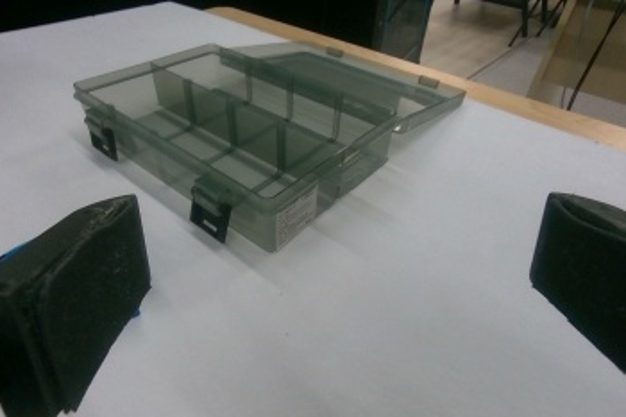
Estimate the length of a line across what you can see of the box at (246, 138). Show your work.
Physical span ≈ 21.9 cm
Edges: (78, 100), (380, 168)
Apparent span = sqrt((380 - 78)^2 + (168 - 100)^2) = 310 px
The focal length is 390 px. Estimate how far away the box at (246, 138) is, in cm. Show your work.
Depth = focal length * physical span / apparent span = 390 * 21.9 / 310 = 27.6 cm
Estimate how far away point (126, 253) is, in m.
0.076
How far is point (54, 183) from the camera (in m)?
0.257
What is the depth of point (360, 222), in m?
0.240
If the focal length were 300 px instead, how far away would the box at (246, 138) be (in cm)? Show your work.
Depth = focal length * physical span / apparent span = 300 * 21.9 / 310 = 21.2 cm
